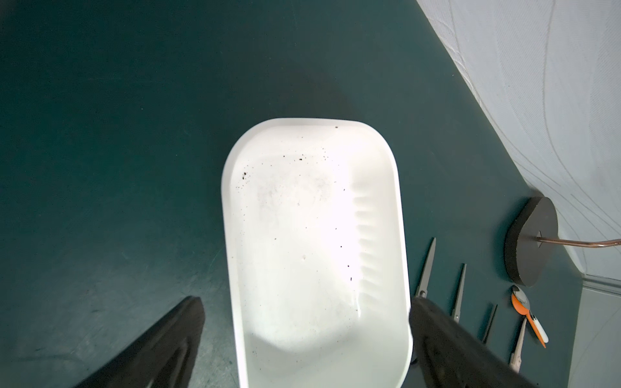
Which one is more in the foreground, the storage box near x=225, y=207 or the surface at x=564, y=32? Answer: The storage box near x=225, y=207.
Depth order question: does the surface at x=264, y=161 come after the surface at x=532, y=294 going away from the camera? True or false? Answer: False.
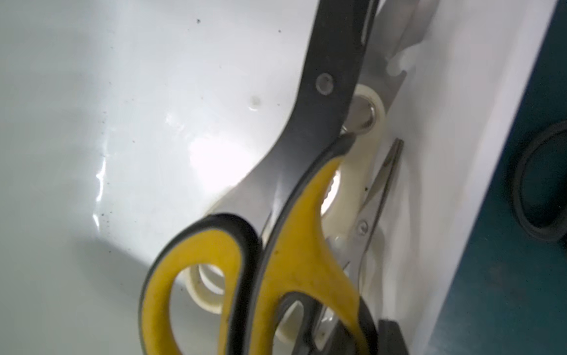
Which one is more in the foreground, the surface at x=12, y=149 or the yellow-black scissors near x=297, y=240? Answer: The yellow-black scissors near x=297, y=240.
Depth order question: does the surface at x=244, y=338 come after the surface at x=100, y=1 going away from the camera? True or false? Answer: False.
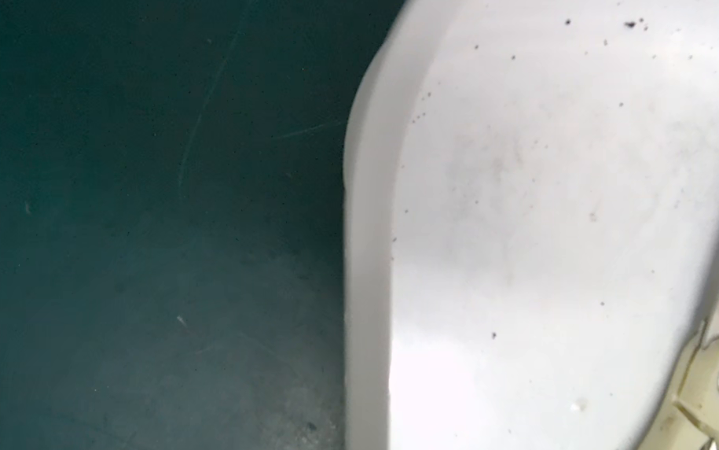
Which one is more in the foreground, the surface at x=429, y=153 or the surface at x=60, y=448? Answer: The surface at x=429, y=153.
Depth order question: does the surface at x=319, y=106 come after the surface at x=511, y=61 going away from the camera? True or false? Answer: True.
